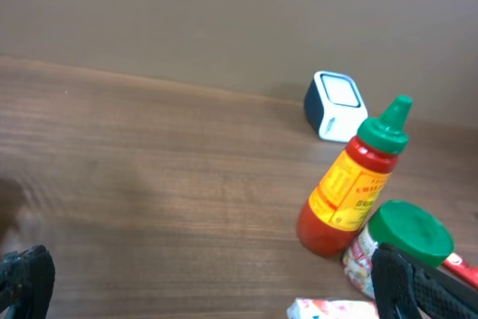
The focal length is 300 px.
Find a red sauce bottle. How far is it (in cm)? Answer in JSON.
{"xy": [339, 205], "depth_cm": 28.4}
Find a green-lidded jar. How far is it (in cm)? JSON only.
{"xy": [403, 227], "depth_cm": 26.5}
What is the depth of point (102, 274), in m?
0.26
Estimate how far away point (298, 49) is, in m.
0.59
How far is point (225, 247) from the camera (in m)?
0.31
